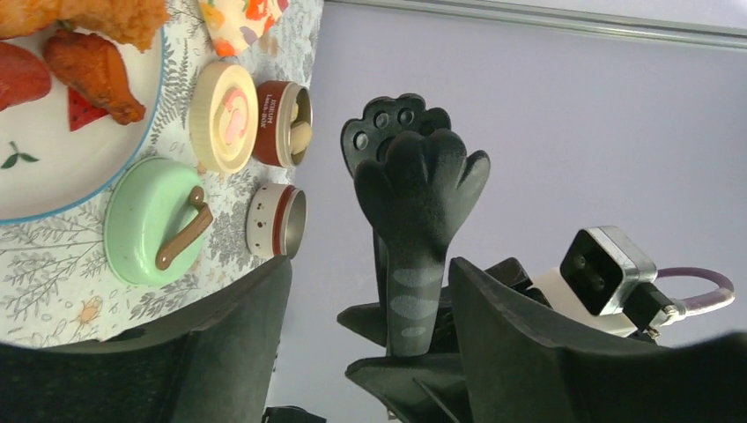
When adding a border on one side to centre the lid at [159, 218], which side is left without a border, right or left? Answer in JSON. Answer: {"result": "right"}
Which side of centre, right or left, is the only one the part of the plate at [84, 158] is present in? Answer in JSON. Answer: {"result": "left"}
